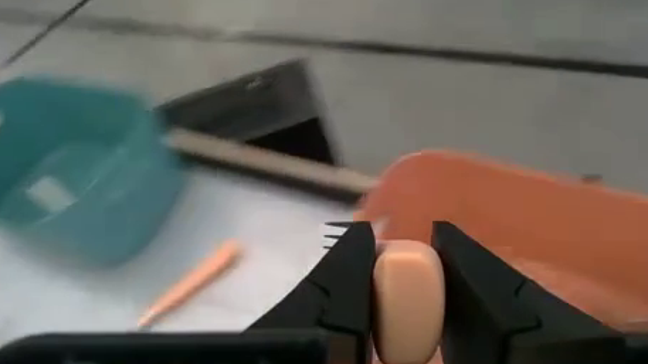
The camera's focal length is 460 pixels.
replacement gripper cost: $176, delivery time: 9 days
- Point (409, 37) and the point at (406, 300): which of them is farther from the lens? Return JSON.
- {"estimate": "point (409, 37)"}
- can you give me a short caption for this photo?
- a black gripper works over a white surface with some colourful containers around it.
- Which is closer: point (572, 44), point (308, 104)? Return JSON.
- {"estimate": "point (308, 104)"}
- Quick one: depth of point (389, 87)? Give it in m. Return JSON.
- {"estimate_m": 1.8}
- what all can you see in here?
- there's a teal container, an orange container, a black gripper holding something orange, another slim orange item, a dark boxy object and a light wooden-looking stick.
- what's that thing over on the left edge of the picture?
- it's a teal container that looks like a bowl or small tub.
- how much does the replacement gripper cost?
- $176
